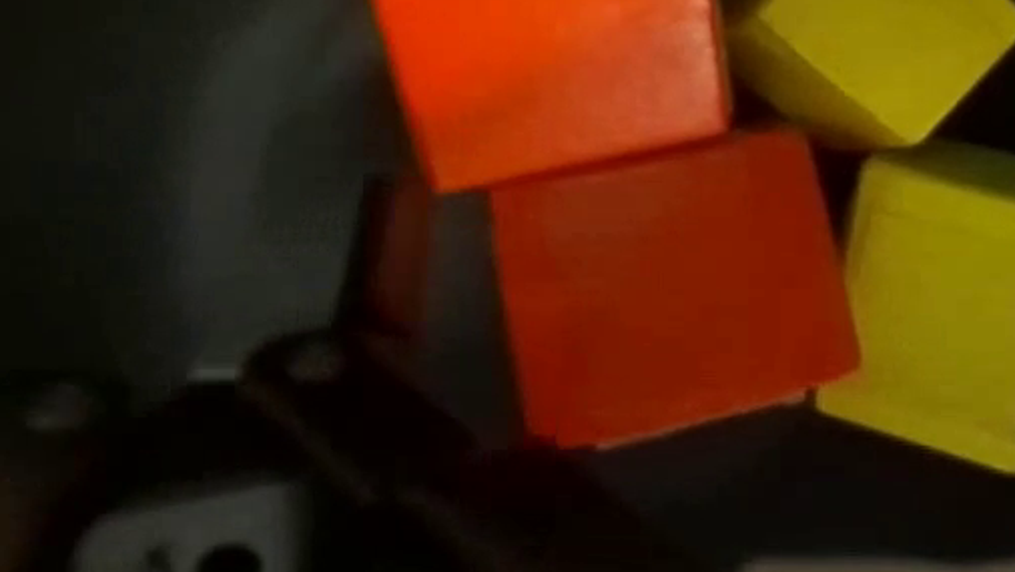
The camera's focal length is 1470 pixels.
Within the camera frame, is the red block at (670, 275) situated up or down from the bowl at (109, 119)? down
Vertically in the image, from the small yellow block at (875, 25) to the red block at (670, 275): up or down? down
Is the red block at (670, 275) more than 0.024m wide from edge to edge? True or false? True
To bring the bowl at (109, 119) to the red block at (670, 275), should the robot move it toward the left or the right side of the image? right
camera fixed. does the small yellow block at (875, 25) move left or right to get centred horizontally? left
